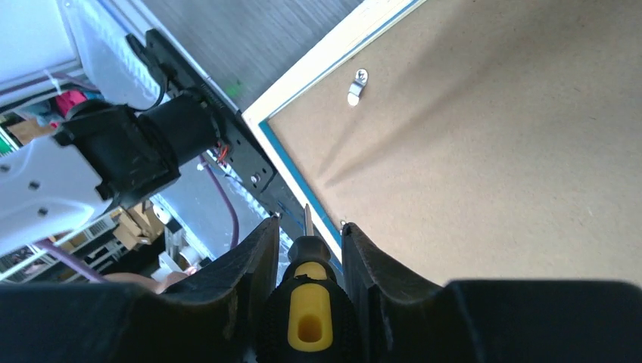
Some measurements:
the camera and the spot at 118,306 less than 5 centimetres apart? Return a boolean.
true
camera to the spot at 559,72 longer than camera to the spot at 290,341? Return a boolean.
true
Who's farther from the camera here, the spot at 269,113 or the spot at 634,237?
the spot at 269,113
Please tell me the depth of the spot at 137,52 as seen from the camera. Report lengths in cm. A rough figure will do.
36 centimetres
what is distance of the spot at 276,89 to the camera
Report lengths in cm. A rough figure will do.
25 centimetres
